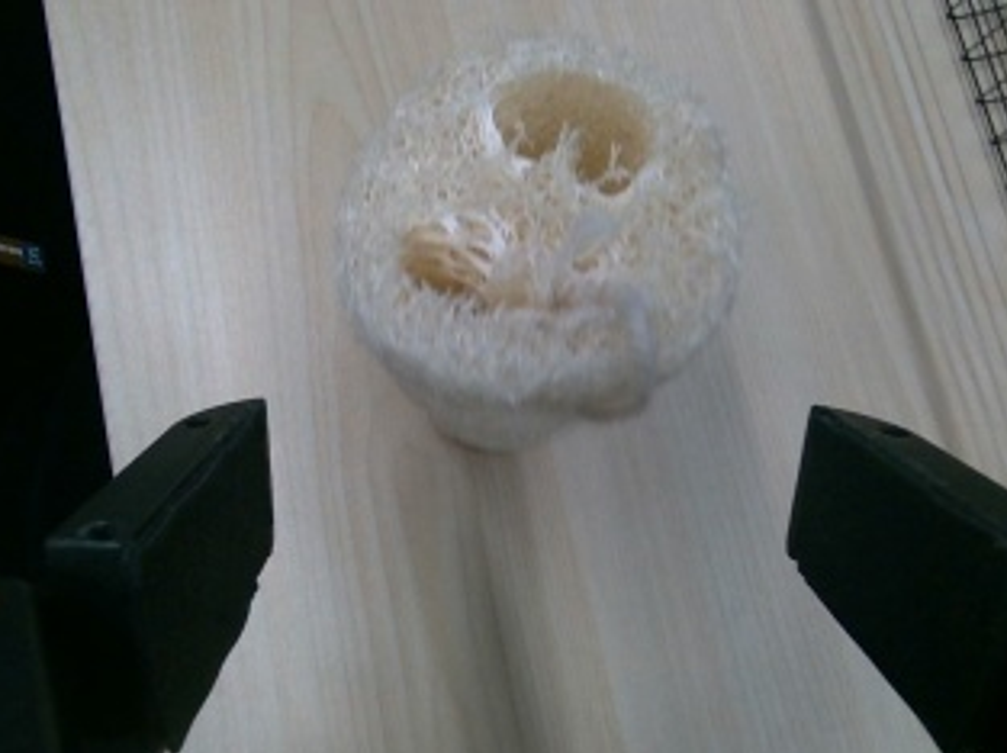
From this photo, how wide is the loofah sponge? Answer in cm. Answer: 5.9 cm.
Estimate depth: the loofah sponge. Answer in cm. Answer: 10.0 cm.
